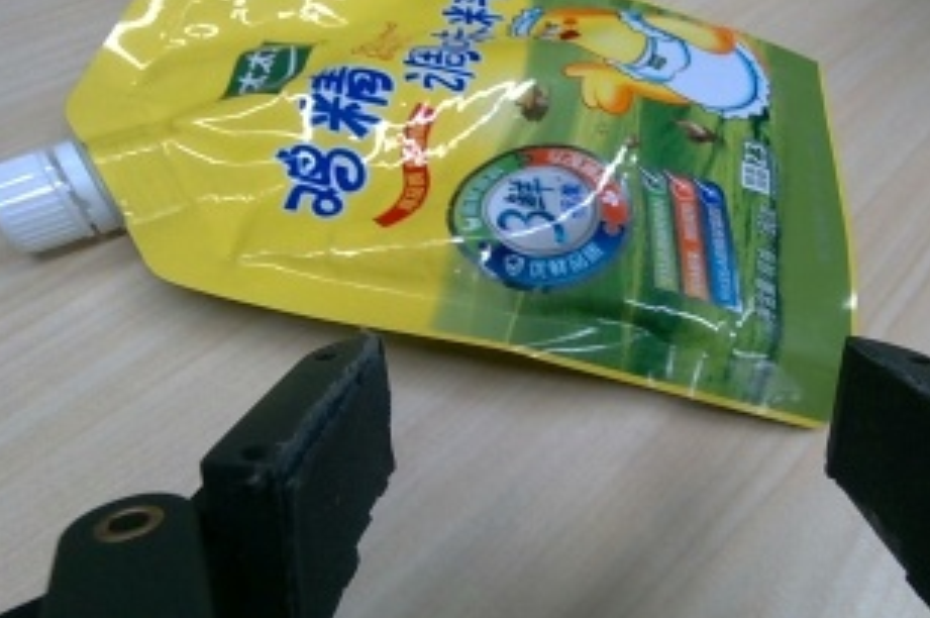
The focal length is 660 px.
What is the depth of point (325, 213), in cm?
15.2
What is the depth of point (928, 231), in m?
0.193
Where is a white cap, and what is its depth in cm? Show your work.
Position in the image: (46, 204)
Endpoints: (31, 151), (62, 243)
Size in the image = √((62 - 31)² + (243 - 151)²) = 97 px
Real size ≈ 2.0 cm
Distance from the camera = focal length · real size / size in the image = 660 · 2.0 / 97 = 13.6 cm
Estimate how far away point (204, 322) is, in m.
0.149
